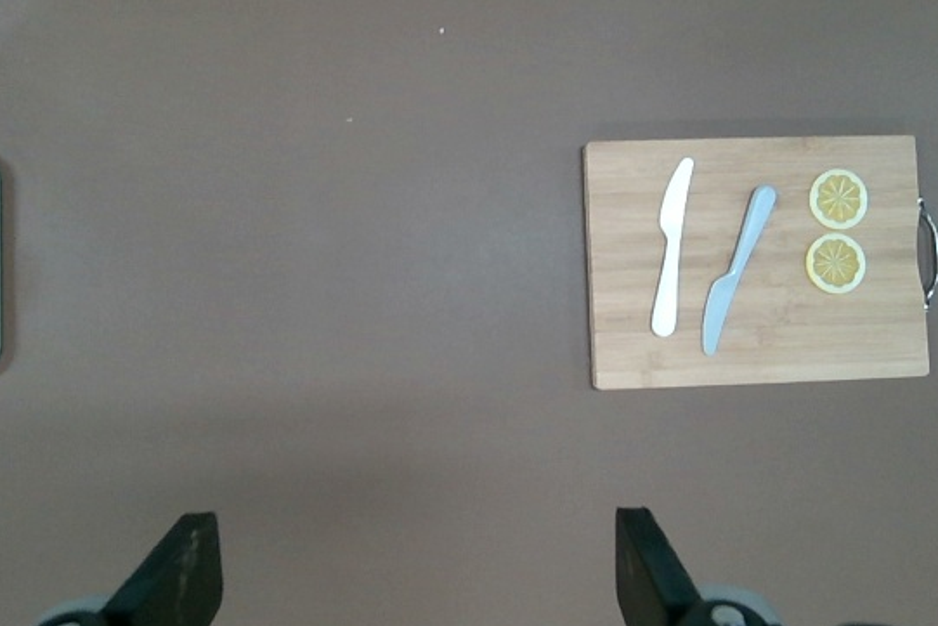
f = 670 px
Q1. For this image, determine the depth of the cutting board at [788, 330]. Tell me briefly.
A1. That's 643 mm.

Q2. the cutting board at [788, 330] how wide
Tell me briefly.
A2. About 324 mm.

